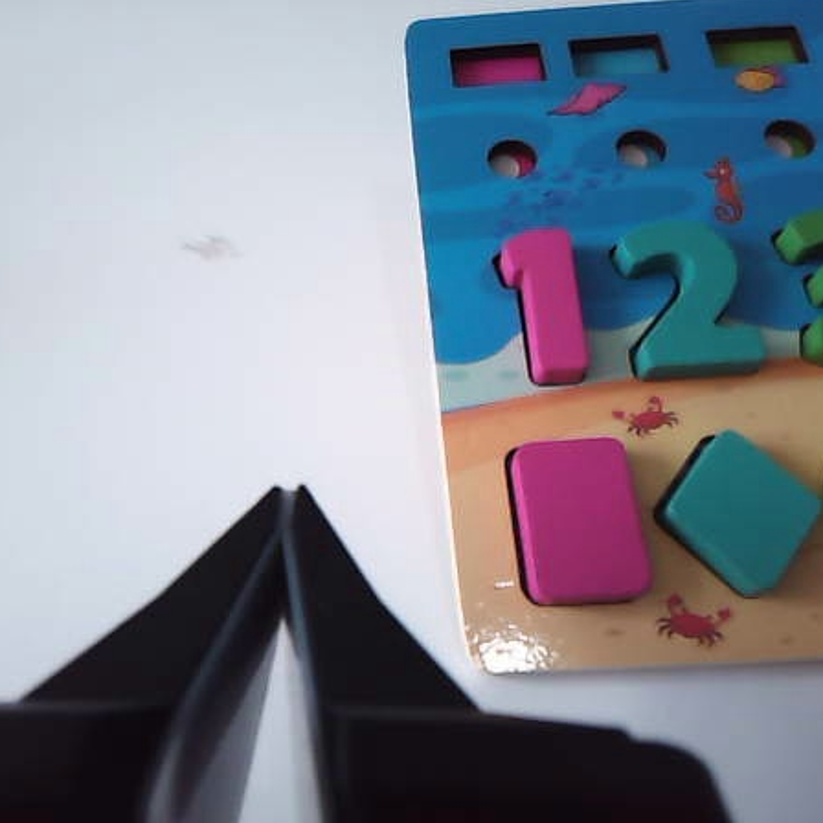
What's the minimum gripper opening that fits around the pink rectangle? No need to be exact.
3 cm.
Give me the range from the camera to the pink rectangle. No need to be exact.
18 cm.
